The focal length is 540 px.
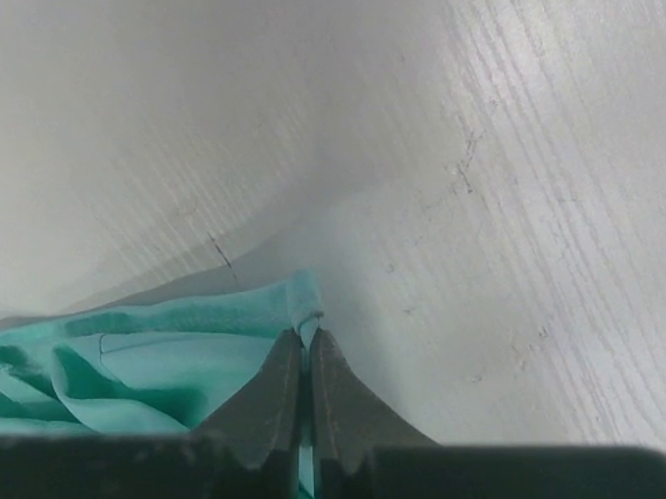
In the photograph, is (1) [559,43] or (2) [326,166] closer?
(1) [559,43]

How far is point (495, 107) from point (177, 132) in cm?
9.7

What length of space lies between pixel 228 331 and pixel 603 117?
14.2cm

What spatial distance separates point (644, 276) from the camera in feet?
0.58

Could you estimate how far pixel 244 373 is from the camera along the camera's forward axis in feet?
0.65

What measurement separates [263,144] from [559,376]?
0.445 ft

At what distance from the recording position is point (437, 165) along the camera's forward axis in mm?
167

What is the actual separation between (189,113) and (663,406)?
198 millimetres

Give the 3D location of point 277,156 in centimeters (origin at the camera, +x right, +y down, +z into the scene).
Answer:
(-1.8, -2.9, 17.1)

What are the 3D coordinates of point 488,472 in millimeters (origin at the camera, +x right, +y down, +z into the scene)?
(9, 13, 32)

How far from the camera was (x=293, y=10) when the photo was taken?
15.1 cm

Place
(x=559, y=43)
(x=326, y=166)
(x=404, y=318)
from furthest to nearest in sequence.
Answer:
(x=404, y=318)
(x=326, y=166)
(x=559, y=43)

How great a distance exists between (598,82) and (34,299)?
212mm

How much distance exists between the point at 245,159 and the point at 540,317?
0.375 ft

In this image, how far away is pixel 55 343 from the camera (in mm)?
213

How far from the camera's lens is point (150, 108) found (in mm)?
168

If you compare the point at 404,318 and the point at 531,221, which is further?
the point at 404,318

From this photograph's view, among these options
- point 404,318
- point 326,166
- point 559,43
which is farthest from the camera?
point 404,318

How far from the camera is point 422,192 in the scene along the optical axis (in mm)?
172

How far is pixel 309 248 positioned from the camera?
0.607ft

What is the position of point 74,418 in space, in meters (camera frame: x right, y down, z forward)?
(-0.115, 0.075, 0.228)

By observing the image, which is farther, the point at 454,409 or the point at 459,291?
the point at 454,409

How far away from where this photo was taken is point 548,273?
0.18 meters
